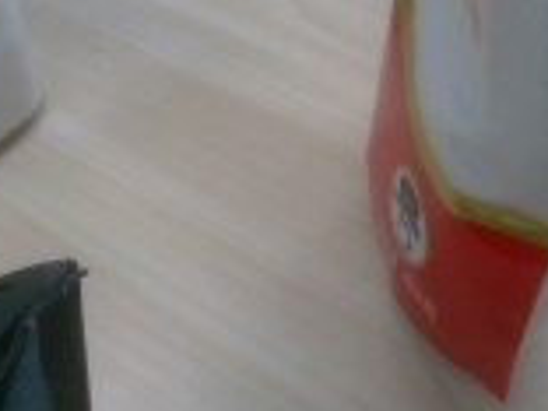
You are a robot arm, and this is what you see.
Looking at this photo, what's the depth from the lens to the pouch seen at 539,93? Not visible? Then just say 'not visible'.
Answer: 0.117 metres
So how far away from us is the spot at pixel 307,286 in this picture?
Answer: 0.204 metres
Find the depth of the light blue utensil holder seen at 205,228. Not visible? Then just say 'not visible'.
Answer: not visible
